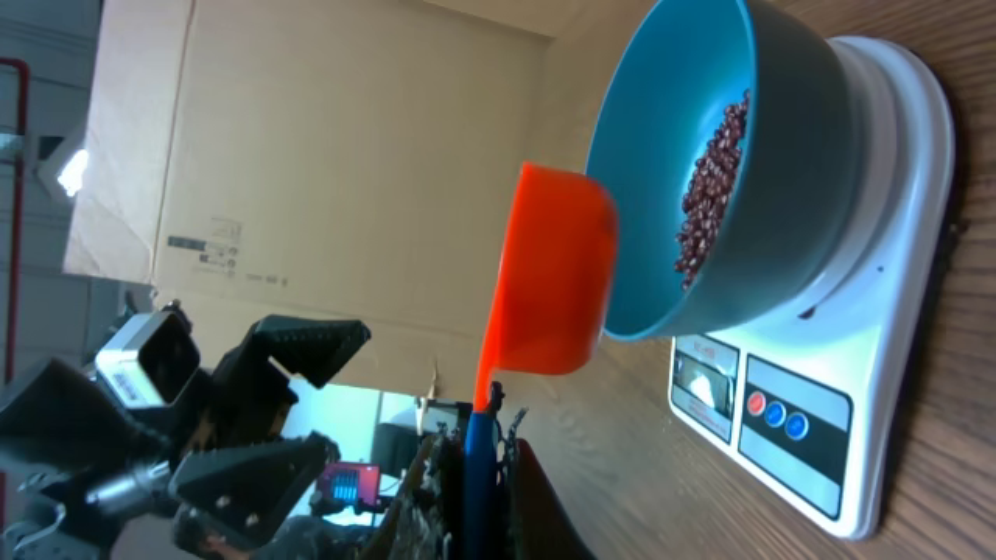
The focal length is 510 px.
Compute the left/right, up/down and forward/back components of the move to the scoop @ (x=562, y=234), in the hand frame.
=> Roughly 0.017 m right, 0.029 m up and 0.047 m forward.
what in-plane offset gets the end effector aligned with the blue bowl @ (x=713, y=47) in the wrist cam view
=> It needs 0.113 m right and 0.072 m up.
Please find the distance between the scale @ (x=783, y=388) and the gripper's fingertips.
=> Roughly 0.205 m.
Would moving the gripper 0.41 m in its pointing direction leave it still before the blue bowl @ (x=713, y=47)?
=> No
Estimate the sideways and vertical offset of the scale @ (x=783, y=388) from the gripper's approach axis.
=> The alignment correction needed for the scale @ (x=783, y=388) in the gripper frame is 0.139 m right and 0.079 m down.
